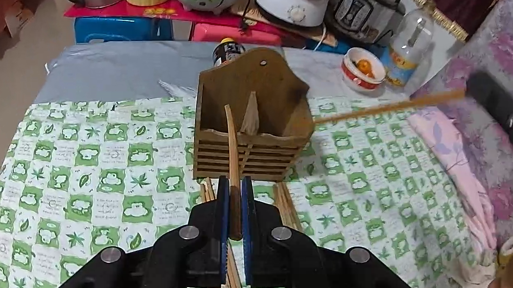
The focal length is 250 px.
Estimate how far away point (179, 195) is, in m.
0.344
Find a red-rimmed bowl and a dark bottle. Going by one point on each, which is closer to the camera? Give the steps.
Red-rimmed bowl: pixel (363, 70), depth ≈ 58.4 cm
Dark bottle: pixel (228, 51), depth ≈ 48.6 cm
Depths: 48.6 < 58.4
Answer: dark bottle
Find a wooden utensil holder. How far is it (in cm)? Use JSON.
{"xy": [250, 96], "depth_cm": 31.8}
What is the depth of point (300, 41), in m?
0.731
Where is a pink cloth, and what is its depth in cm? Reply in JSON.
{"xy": [451, 152], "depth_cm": 44.0}
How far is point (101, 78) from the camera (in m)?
0.479
